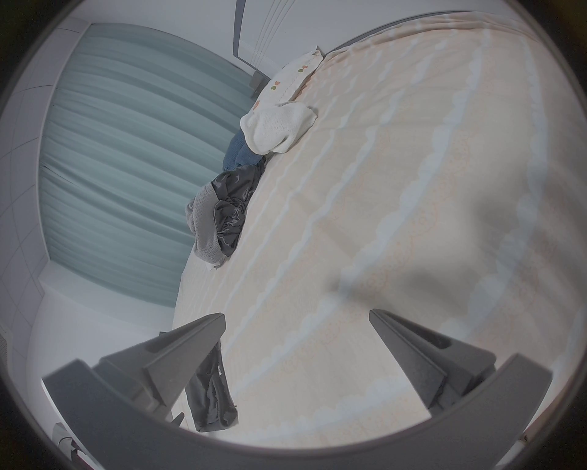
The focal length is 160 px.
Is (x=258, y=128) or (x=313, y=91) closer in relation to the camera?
(x=258, y=128)

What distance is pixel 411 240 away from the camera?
0.303ft

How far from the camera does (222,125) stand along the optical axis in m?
1.16

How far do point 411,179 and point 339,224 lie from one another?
0.07m

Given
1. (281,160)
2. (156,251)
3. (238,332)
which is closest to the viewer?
(238,332)

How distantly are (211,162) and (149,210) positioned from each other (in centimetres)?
84.4

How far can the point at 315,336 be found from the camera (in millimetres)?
124

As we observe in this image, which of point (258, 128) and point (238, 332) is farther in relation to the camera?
point (258, 128)

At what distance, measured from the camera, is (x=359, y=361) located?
0.291ft

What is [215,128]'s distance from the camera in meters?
1.15

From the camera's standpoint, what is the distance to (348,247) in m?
0.13

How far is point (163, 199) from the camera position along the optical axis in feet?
4.31

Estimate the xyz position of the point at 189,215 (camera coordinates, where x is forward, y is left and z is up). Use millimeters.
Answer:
(360, 264, 50)

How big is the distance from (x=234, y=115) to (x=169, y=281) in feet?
7.33

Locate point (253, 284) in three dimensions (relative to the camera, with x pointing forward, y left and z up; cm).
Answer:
(23.8, 6.2, -7.5)

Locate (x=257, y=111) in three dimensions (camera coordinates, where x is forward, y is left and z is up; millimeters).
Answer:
(274, 75, 257)

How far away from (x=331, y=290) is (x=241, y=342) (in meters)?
0.18

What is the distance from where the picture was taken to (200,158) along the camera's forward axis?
1.25 metres

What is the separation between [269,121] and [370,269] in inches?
12.44

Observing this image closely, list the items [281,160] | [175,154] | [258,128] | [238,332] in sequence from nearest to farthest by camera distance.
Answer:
[238,332]
[258,128]
[281,160]
[175,154]

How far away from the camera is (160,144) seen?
3.376 ft

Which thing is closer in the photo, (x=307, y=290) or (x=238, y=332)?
(x=307, y=290)

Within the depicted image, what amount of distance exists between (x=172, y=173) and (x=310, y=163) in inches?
63.11
